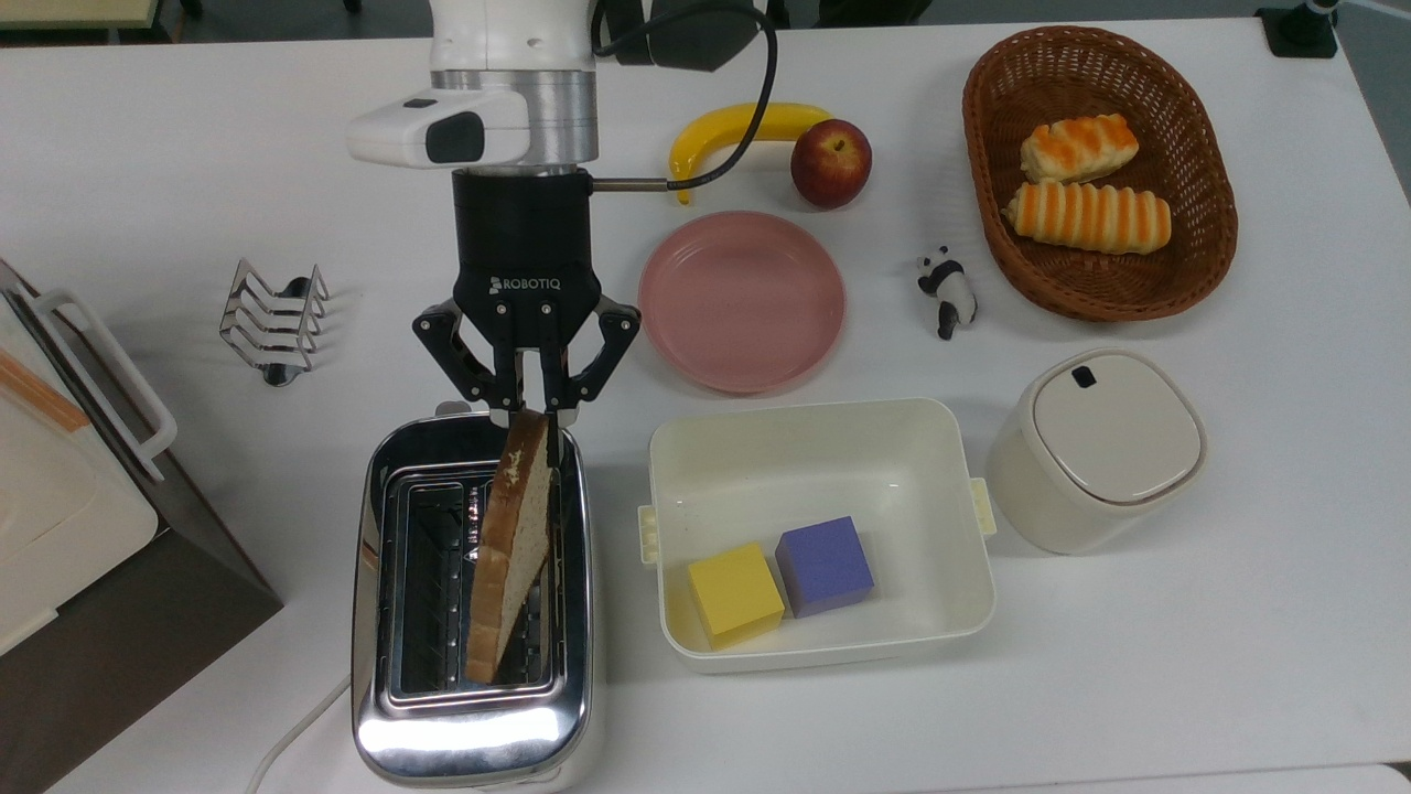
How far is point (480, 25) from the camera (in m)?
0.489
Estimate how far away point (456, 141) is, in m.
0.481
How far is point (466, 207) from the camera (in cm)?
53.2
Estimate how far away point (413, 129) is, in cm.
46.5
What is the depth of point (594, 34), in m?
0.574
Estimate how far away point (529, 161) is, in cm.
52.0
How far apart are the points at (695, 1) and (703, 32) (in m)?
0.019
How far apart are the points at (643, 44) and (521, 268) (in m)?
0.159
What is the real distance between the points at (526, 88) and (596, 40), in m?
0.102
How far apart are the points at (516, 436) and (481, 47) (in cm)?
22.0
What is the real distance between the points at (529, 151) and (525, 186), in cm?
2.0
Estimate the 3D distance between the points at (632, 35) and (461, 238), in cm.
15.6
